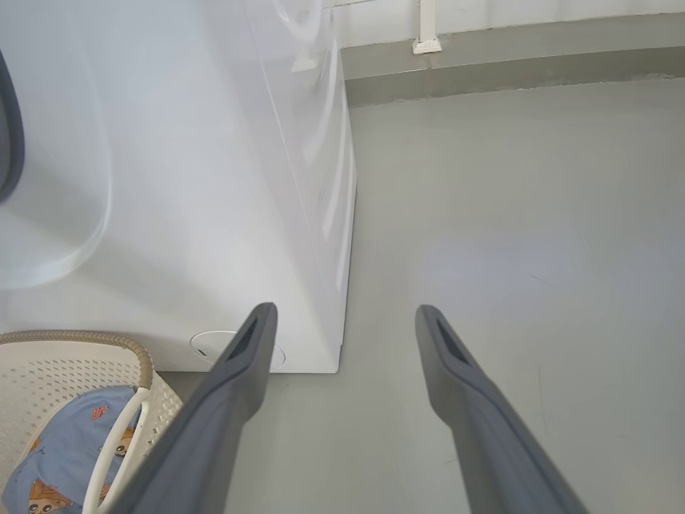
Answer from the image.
What's the range from the camera to the spot at <475, 260> in centimeters?
53.1cm
Which object, the spot at <370, 448> or the spot at <480, 218>, has more distance to the camera?
the spot at <480, 218>
Would the spot at <489, 80> be more than 30cm from the camera in this shot? Reply YES or NO.
YES
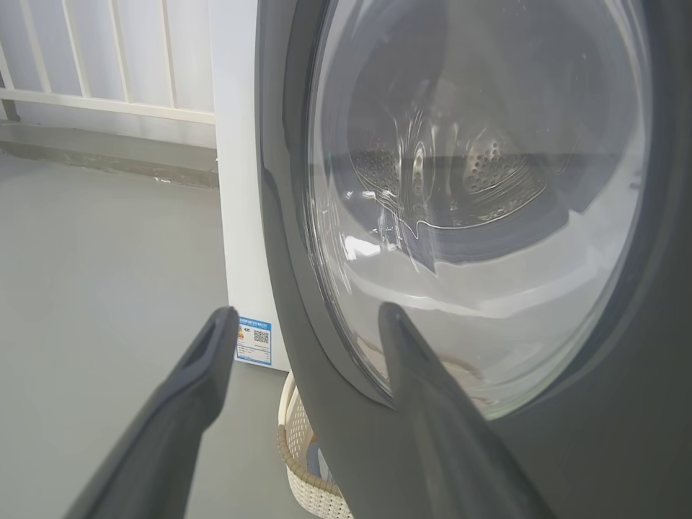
What's the range from the camera to the blue label sticker at <254, 340> in centimeters?
58.7cm
Which object, the spot at <191, 192> or the spot at <113, 388>, has more distance to the camera?
the spot at <191, 192>
Would the spot at <194, 117> be more than 200cm from the camera in this shot? Reply YES or NO.
NO
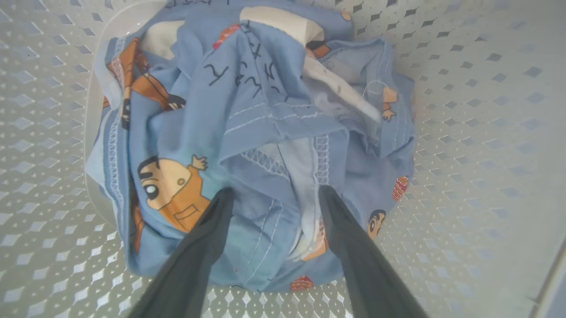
What's the range from the camera to the spot at <138, 184> in centimeters?
10.3cm
Which object, the spot at <479, 213> or the spot at <284, 155>, has more distance to the camera?
the spot at <479, 213>
Would the clothes at <265, 111> be more than 20cm from the camera in this shot? Reply YES or NO.
NO
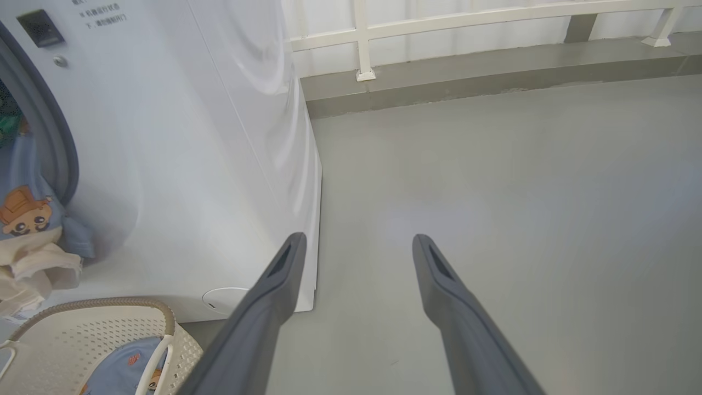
What's the range from the camera to the white machine at <219, 164> in centimeters?
23.2cm
Which object, the white railing at <466, 22> or the spot at <114, 349>, has more distance to the camera?
the white railing at <466, 22>
Would the spot at <633, 281> be more than 21cm from the camera in this shot? Reply YES or NO.
YES
